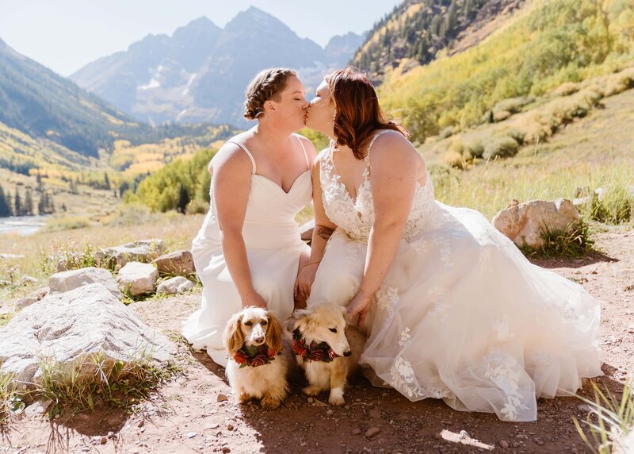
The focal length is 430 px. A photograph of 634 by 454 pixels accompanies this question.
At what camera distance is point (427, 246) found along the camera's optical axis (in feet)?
9.99

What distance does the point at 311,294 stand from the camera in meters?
3.22

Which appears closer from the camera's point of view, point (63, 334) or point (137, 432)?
point (137, 432)

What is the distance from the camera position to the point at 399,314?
298cm

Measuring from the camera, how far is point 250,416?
9.54 feet

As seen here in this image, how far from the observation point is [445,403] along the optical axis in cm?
281

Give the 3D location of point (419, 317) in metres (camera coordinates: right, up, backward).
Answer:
(0.71, -0.63, -2.96)

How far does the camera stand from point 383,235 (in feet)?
9.48

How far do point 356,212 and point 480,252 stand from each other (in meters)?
0.92

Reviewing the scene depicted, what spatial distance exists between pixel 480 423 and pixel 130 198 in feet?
224

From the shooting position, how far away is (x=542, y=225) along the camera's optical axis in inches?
228

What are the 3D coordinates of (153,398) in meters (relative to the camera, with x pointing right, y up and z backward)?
(-1.18, -1.23, -3.08)

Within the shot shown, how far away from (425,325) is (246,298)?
1.28 metres

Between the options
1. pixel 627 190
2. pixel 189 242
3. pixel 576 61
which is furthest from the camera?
pixel 576 61

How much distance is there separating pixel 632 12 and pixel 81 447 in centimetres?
3710

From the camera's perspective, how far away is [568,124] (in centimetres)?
2188

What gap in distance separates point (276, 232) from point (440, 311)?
1.54 m

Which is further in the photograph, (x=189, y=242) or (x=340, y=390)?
(x=189, y=242)

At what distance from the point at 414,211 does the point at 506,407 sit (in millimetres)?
1413

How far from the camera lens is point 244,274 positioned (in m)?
3.19

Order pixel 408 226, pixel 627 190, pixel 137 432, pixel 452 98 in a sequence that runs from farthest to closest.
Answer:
pixel 452 98 > pixel 627 190 > pixel 408 226 > pixel 137 432

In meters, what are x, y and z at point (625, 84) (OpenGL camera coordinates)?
(16.84, 7.76, -23.38)

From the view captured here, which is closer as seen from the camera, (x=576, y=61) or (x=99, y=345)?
(x=99, y=345)
